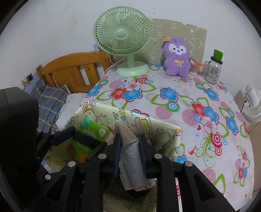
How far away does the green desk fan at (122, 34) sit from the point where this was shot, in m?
0.277 m
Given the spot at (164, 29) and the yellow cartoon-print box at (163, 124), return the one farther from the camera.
the spot at (164, 29)
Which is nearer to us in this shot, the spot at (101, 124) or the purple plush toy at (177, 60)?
the spot at (101, 124)
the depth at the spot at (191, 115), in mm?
276 mm
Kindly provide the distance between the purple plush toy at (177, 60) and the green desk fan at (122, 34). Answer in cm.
27.7 cm
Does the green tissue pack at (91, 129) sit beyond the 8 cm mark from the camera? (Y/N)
Y
